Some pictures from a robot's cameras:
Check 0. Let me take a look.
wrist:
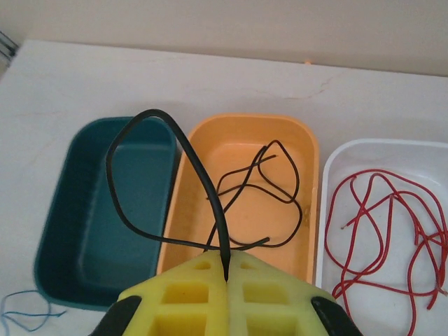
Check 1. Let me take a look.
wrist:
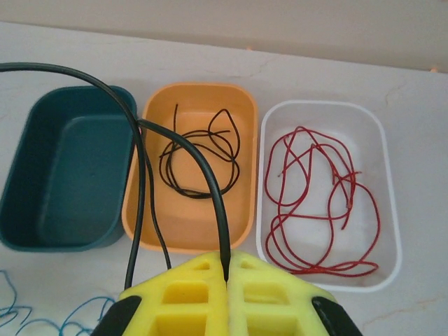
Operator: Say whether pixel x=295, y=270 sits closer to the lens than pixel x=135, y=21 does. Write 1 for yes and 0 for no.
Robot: 1
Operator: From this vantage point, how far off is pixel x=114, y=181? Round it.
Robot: around 42 centimeters
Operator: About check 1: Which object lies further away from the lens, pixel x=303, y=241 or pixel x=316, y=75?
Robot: pixel x=316, y=75
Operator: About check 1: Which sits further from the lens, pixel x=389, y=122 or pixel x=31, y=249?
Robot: pixel x=389, y=122
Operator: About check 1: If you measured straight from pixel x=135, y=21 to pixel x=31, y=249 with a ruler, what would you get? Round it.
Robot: around 42 centimeters
